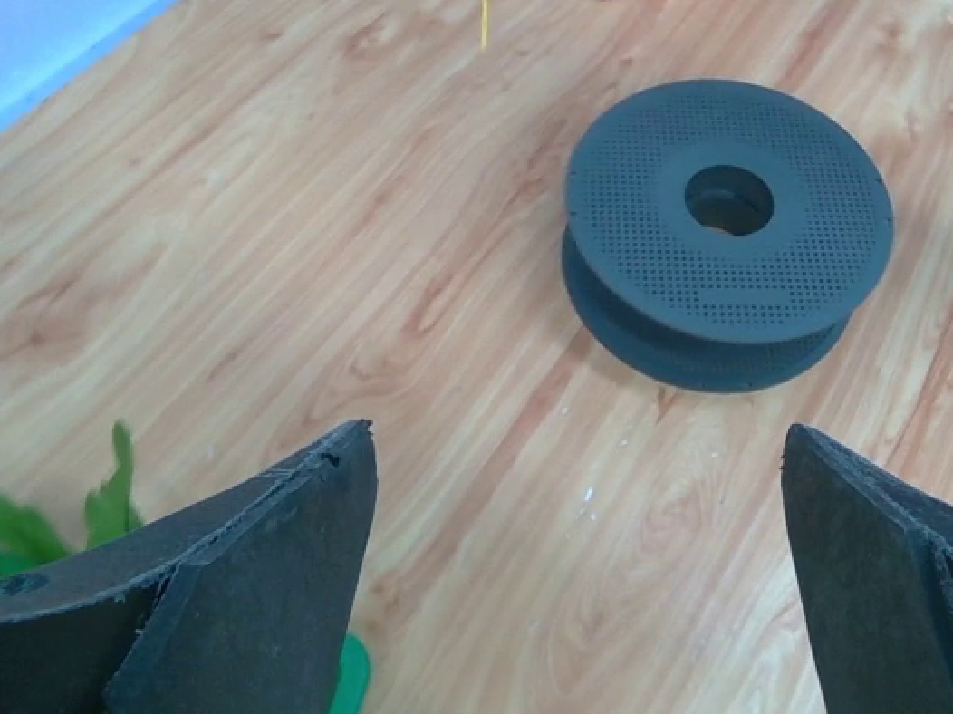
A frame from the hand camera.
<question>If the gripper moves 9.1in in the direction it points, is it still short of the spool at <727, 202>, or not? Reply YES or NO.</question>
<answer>YES</answer>
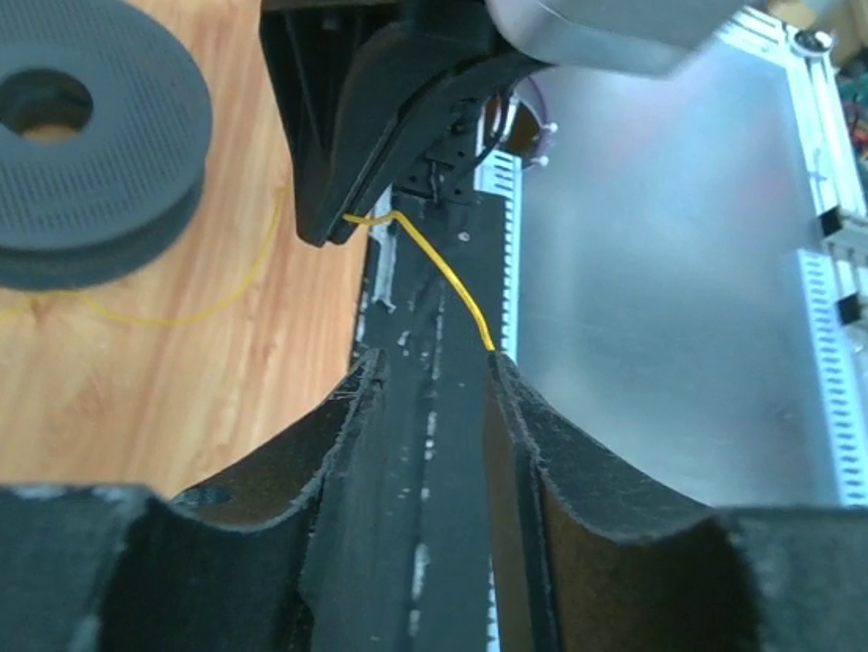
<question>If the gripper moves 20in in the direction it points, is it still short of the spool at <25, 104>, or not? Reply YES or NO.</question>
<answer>NO</answer>
